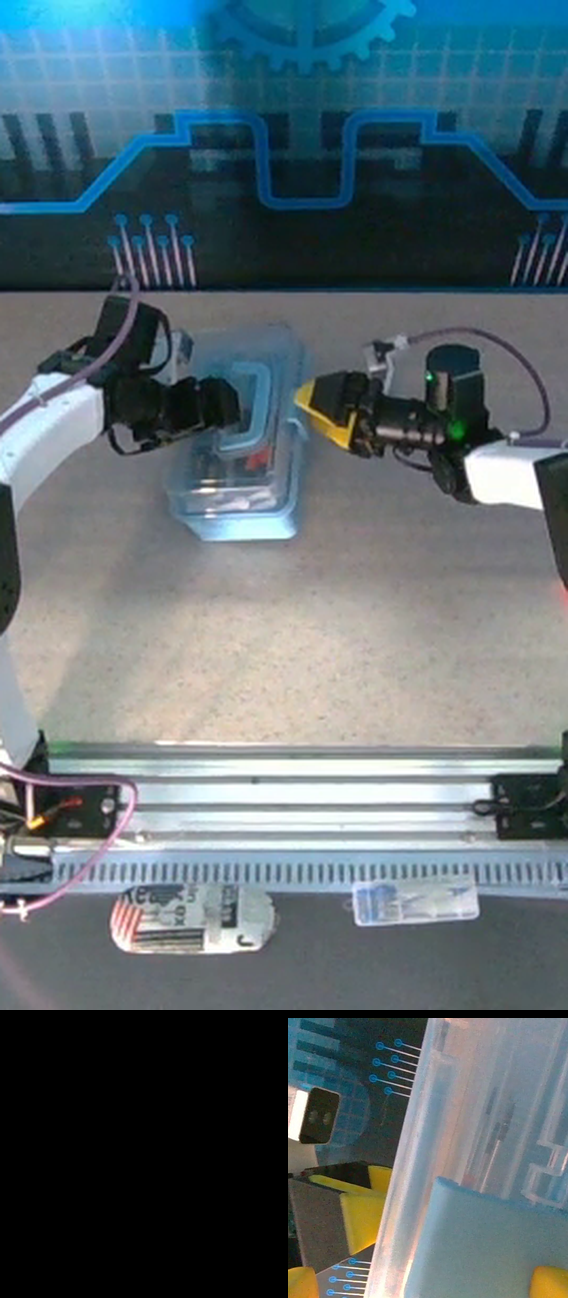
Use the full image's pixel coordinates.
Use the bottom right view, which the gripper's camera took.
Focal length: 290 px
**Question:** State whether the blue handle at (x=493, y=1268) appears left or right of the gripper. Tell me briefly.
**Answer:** Right, no doubt.

